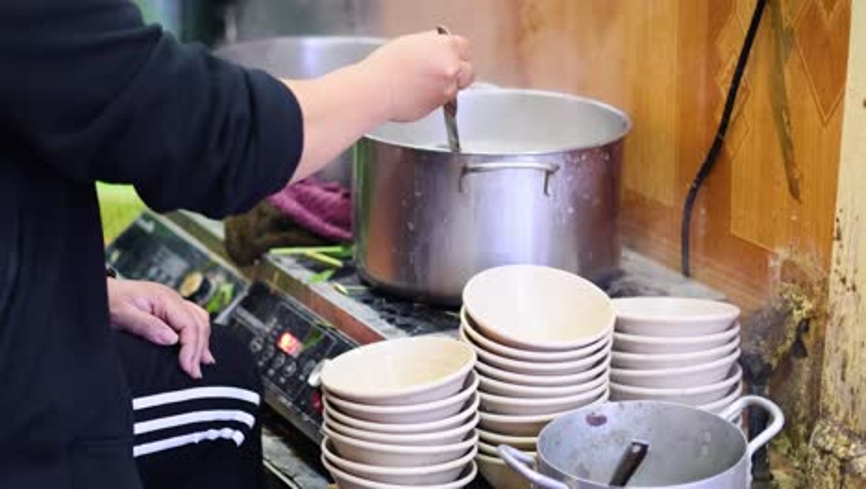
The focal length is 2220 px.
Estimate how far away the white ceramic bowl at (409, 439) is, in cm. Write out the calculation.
Opposite edges: (322, 431), (476, 426)
Physical size ≈ 15.2 cm
Size in pixels = √((476 - 322)² + (431 - 426)²) = 154 px
Depth = focal length · physical size / size in pixels = 2220 · 15.2 / 154 = 219.1 cm
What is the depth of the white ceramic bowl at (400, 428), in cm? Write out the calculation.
Opposite edges: (323, 414), (477, 407)
Physical size ≈ 15.2 cm
Size in pixels = √((477 - 323)² + (414 - 407)²) = 154 px
Depth = focal length · physical size / size in pixels = 2220 · 15.2 / 154 = 219.1 cm
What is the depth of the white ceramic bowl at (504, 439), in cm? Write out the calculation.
Opposite edges: (479, 437), (536, 443)
Physical size ≈ 5.8 cm
Size in pixels = √((536 - 479)² + (443 - 437)²) = 57 px
Depth = focal length · physical size / size in pixels = 2220 · 5.8 / 57 = 225.9 cm
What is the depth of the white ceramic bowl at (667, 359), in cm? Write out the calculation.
Opposite edges: (611, 362), (737, 348)
Physical size ≈ 13.0 cm
Size in pixels = √((737 - 611)² + (362 - 348)²) = 127 px
Depth = focal length · physical size / size in pixels = 2220 · 13.0 / 127 = 227.2 cm
